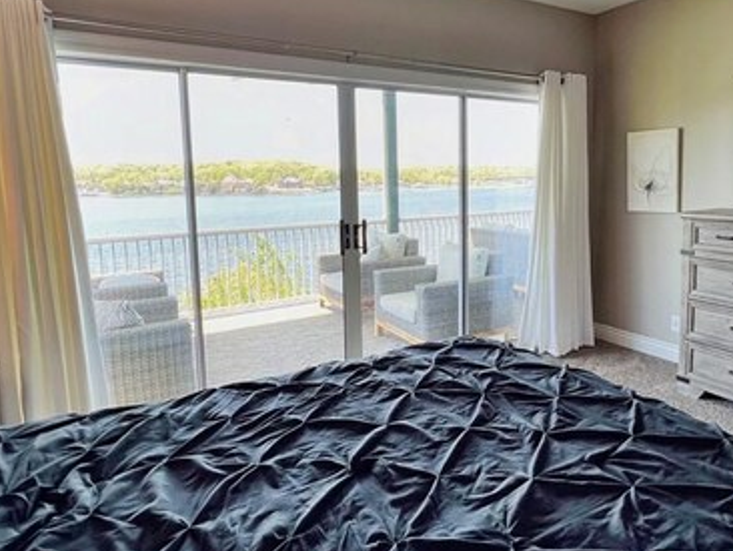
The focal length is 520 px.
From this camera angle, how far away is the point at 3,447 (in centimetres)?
160

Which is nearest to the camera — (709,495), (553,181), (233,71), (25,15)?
(709,495)

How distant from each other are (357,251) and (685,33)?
2811 millimetres

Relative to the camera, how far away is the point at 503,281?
163 inches

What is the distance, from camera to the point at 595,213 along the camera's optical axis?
424cm

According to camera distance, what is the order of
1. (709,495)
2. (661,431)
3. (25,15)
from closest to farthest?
(709,495) < (661,431) < (25,15)

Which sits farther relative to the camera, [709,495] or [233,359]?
[233,359]

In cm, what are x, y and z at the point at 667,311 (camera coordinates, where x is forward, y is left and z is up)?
(375, -232, -27)

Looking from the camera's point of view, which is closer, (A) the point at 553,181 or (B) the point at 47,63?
(B) the point at 47,63

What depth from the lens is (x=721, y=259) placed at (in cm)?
282

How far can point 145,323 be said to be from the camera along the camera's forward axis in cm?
311

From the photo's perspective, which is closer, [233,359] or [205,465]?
[205,465]

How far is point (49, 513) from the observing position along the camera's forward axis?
131 centimetres

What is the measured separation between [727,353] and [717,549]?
2423 mm

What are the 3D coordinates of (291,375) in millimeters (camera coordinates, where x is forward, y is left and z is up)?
(2069, 256, -361)

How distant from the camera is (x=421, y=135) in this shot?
3635 millimetres

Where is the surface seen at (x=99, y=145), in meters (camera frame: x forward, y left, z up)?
(2.86, 1.33, 0.69)

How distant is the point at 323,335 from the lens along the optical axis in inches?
144

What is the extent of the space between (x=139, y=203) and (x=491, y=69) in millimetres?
2485

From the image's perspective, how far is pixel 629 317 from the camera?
4.08 meters

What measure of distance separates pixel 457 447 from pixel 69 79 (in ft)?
8.53

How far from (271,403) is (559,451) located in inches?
36.4

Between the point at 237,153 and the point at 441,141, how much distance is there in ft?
4.72
